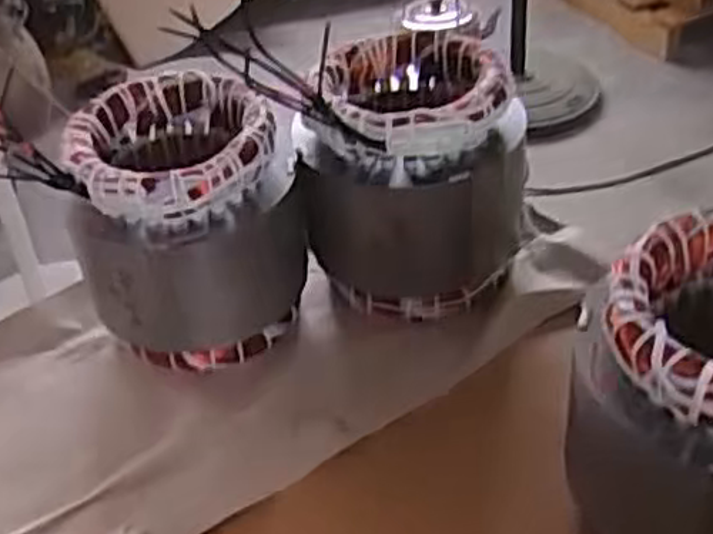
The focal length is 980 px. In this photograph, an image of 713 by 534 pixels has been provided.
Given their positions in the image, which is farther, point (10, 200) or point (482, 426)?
point (10, 200)

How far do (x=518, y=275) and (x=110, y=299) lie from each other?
0.943ft

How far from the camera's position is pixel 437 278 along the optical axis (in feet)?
2.136

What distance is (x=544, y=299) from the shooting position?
677mm

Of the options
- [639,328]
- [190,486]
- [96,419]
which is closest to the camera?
[639,328]

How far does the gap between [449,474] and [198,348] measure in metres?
0.179

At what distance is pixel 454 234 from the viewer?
0.623 m

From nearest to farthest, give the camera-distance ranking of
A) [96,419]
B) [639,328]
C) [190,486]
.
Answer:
[639,328] < [190,486] < [96,419]

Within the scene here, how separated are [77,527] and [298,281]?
0.217 metres

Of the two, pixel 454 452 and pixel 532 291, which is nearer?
pixel 454 452

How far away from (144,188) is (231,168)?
0.171 ft

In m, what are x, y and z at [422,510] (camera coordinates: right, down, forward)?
(0.040, 0.148, 0.595)

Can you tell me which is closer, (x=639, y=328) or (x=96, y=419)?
(x=639, y=328)

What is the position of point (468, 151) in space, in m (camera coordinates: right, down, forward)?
(0.069, -0.072, 0.613)

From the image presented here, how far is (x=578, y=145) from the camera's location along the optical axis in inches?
98.25

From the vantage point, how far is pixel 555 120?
8.473ft

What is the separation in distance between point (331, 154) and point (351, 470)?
20.3 centimetres

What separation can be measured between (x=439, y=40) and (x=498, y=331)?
200 mm

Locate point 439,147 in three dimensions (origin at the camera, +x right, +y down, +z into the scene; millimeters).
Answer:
(50, -72, 592)

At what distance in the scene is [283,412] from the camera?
2.022 feet

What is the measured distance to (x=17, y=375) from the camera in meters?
0.673

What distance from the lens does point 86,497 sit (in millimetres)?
581

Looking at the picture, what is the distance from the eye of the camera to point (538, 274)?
0.698 meters
